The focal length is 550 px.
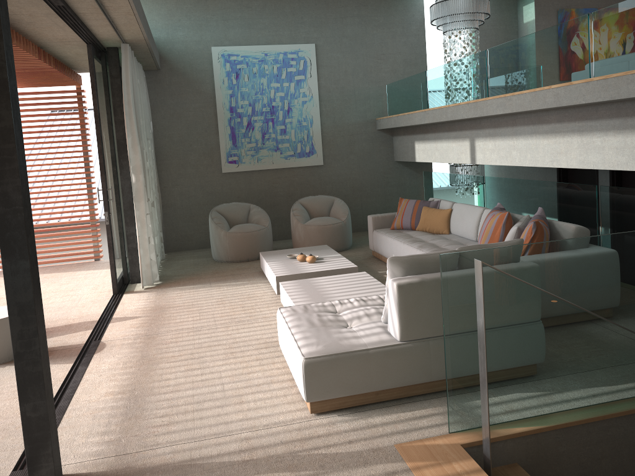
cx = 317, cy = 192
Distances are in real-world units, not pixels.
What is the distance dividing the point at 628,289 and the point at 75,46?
616 cm

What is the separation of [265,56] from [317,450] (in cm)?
723

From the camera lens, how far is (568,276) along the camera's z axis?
9.97 ft

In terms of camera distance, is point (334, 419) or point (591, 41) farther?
point (591, 41)

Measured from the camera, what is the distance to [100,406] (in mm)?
3567

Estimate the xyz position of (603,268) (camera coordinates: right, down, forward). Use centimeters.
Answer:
(161, 43, 309)

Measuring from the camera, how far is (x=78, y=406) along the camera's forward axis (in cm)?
359

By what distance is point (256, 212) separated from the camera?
8.33m

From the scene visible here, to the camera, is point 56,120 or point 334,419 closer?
point 334,419

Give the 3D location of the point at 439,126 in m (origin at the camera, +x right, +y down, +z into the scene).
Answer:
(1.75, -0.94, 7.83)

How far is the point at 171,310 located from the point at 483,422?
3.71 meters

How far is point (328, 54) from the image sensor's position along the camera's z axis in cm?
934

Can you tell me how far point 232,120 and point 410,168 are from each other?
3.25 meters

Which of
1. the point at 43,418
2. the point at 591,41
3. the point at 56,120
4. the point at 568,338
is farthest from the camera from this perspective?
the point at 591,41

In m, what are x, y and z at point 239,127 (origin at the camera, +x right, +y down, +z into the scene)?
(-1.29, -1.06, 9.07)

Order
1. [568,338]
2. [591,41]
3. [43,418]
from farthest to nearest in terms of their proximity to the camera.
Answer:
[591,41], [568,338], [43,418]

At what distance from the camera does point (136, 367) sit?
4172 millimetres

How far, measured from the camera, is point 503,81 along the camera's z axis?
599 cm

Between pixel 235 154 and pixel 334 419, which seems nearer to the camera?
pixel 334 419

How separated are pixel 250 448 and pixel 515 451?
55.6 inches

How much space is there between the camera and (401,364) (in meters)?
3.29

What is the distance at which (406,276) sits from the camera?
3408mm

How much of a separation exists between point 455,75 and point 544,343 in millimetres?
4687
